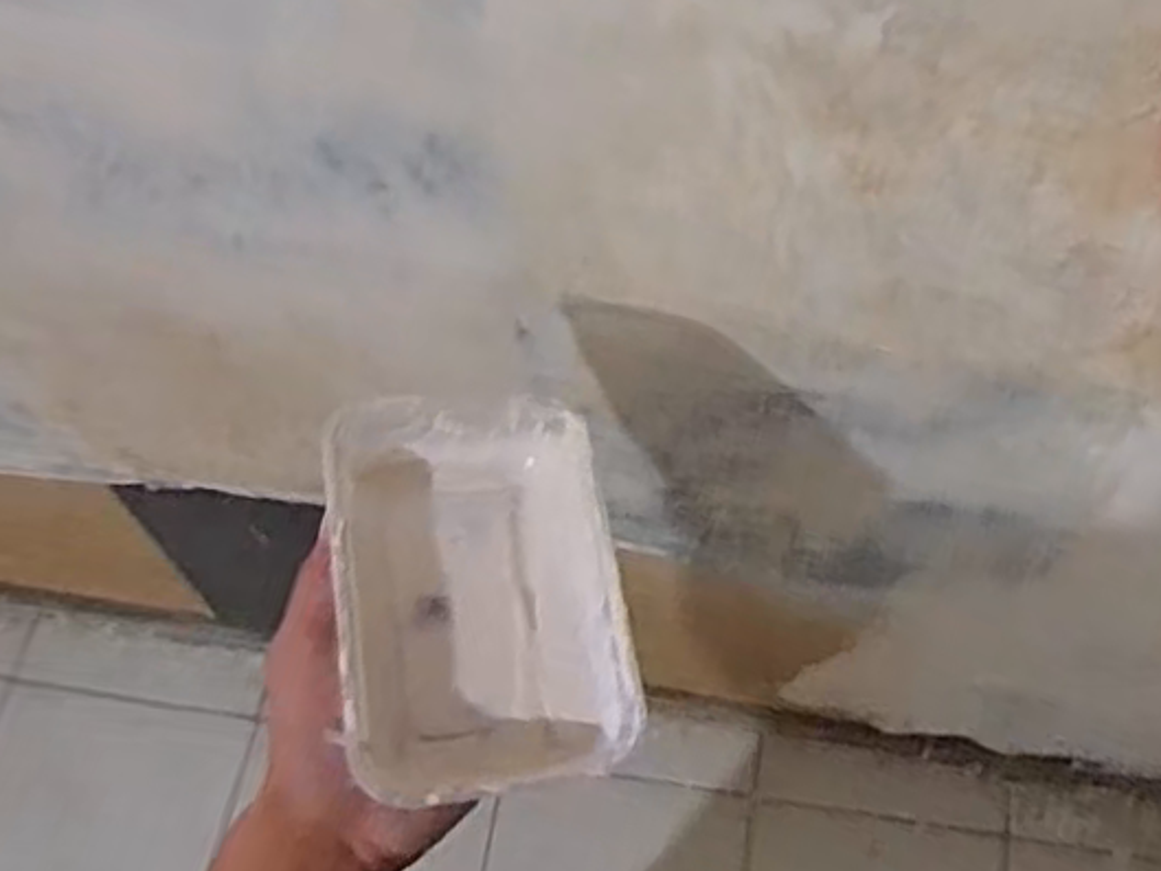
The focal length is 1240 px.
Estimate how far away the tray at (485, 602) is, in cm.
52.3
